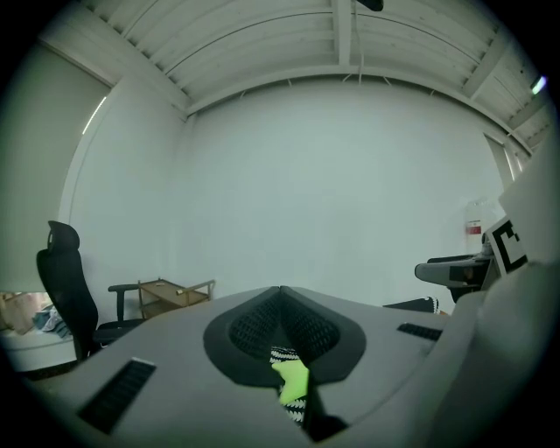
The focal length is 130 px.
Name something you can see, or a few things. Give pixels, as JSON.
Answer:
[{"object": "star pillow", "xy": [293, 381]}]

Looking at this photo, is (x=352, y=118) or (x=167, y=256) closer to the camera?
(x=352, y=118)

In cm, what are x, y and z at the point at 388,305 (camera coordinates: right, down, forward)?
(72.6, 56.8, 63.9)

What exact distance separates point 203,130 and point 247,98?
0.627 metres

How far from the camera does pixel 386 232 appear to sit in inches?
28.56

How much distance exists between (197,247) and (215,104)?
1734 millimetres

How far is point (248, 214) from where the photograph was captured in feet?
3.210

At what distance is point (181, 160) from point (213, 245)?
1096 millimetres

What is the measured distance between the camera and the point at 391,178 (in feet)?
2.449

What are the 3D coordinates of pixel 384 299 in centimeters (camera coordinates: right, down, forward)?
(70.5, 52.9, 66.5)

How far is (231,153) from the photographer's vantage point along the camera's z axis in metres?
1.097

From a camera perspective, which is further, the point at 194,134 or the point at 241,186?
the point at 194,134

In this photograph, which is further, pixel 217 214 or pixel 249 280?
pixel 217 214

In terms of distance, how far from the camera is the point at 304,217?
0.875 m

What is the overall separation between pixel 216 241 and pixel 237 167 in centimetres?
64.7

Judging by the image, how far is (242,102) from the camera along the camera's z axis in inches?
46.03

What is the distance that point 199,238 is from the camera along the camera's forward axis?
107.1cm

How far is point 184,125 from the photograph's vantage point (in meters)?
1.301
